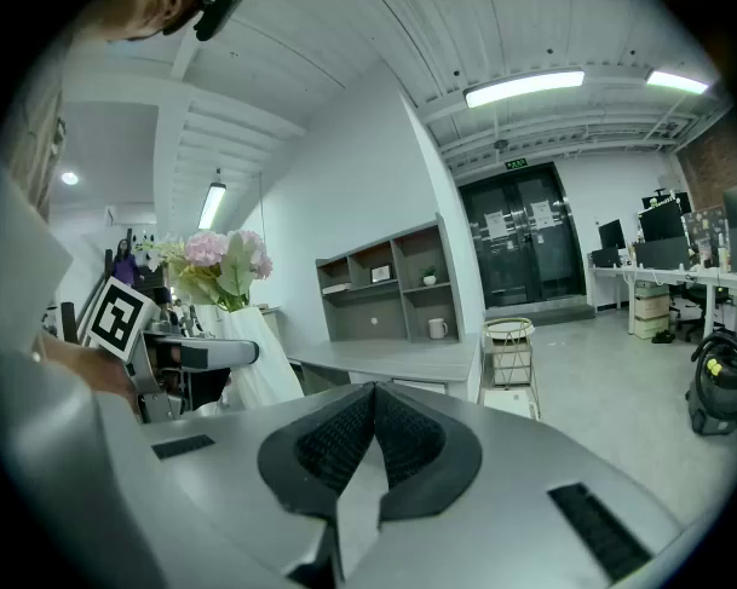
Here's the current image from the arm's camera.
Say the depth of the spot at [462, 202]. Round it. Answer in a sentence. The camera is separated from the spot at [462, 202] by 3.0 metres.
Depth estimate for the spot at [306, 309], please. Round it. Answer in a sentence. Measured from the camera, the spot at [306, 309] is 1.6 metres away.
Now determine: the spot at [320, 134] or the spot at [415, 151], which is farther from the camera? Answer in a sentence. Checking the spot at [320, 134] against the spot at [415, 151], the farther from the camera turns out to be the spot at [320, 134].
